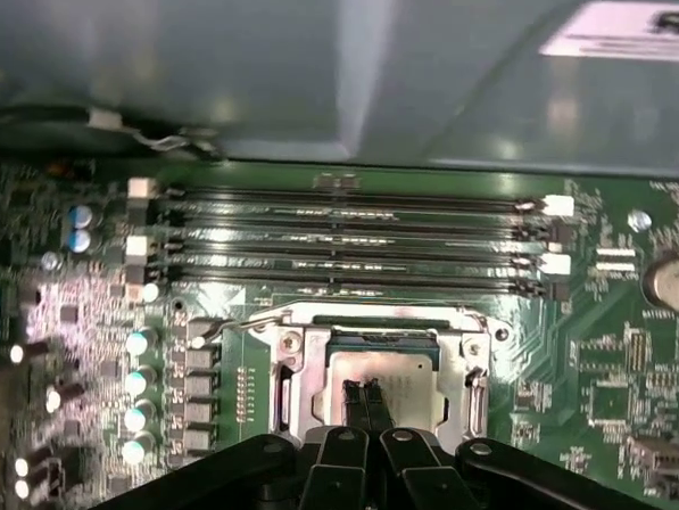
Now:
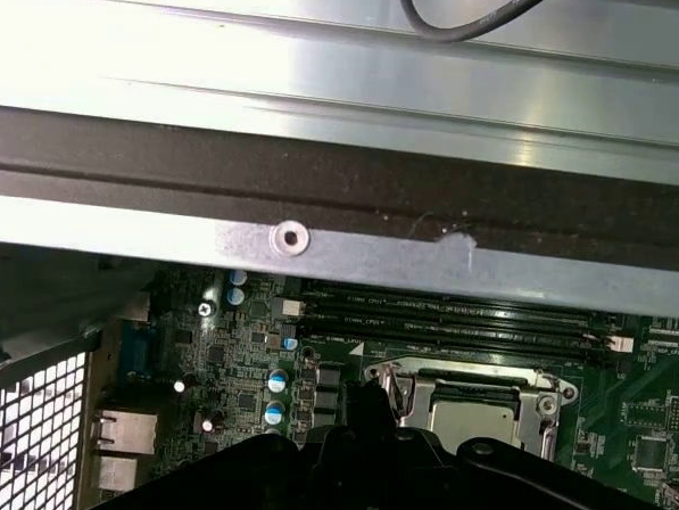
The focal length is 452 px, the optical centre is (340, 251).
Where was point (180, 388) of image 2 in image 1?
[17, 358]
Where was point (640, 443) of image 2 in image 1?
[596, 390]
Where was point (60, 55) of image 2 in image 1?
out of view
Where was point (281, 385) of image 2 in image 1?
[139, 344]
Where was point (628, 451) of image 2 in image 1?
[581, 401]
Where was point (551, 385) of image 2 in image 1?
[478, 325]
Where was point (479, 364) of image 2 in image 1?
[386, 306]
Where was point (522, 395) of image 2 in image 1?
[440, 339]
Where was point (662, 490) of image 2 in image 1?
[627, 446]
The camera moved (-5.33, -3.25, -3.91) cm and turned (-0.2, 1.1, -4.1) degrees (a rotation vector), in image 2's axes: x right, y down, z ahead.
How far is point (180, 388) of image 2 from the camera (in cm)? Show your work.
Same point in image 1: (17, 358)
Lens distortion: small
Corrected for the turn = (17, 358) rotated by (0.2, -1.1, 4.1) degrees = (-3, 334)
Shift in x = -3 - 180 = -183 px
Pixels from centre = -3 - 340 = -343 px
Depth = (focal length * move right - pixels from centre * move ahead) / shift = (452 * (-5.33) - (-343) * (-3.91)) / (-183) = (-2409.16 - 1341.13) / (-183) = -3750.29 / (-183) = 20.5 cm
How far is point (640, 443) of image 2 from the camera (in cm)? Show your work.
Same point in image 1: (596, 390)
Lens distortion: small
Corrected for the turn = (596, 390) rotated by (0.2, -1.1, 4.1) degrees = (574, 404)
Shift in x = 574 - 640 = -66 px
Pixels from centre = 574 - 340 = 234 px
Depth = (focal length * move right - pixels from centre * move ahead) / shift = (452 * (-5.33) - 234 * (-3.91)) / (-66) = (-2409.16 - (-914.94)) / (-66) = -1494.22 / (-66) = 22.6 cm
